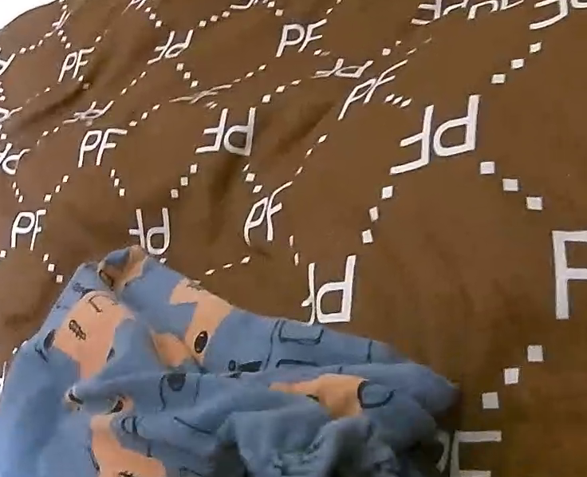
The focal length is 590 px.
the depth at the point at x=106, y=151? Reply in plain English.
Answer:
I'd say 35.5 centimetres.
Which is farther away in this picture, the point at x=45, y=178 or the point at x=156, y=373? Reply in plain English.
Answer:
Looks like the point at x=45, y=178.
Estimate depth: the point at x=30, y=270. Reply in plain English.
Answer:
That's 35.7 centimetres.
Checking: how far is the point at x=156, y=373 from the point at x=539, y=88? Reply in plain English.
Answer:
I get 14.9 centimetres.
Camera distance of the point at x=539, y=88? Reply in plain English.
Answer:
Close to 17.2 centimetres.
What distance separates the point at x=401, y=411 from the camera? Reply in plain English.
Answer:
Maybe 13.0 centimetres.
